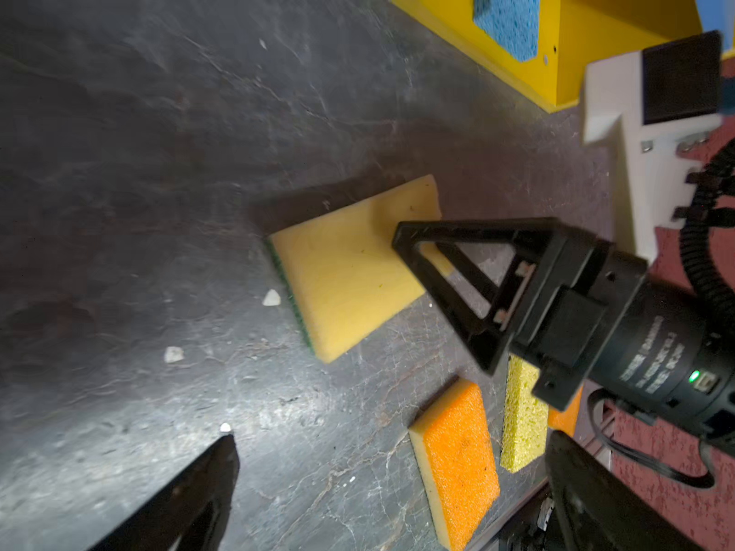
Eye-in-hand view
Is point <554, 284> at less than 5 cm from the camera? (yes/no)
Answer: no
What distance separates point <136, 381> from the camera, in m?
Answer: 0.140 m or so.
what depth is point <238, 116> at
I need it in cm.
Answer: Roughly 15.6 cm from the viewpoint.
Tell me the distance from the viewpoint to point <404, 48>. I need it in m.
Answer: Somewhere near 0.214 m.
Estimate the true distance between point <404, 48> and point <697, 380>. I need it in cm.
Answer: Around 23.6 cm, point to point.
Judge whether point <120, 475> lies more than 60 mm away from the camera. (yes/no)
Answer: yes
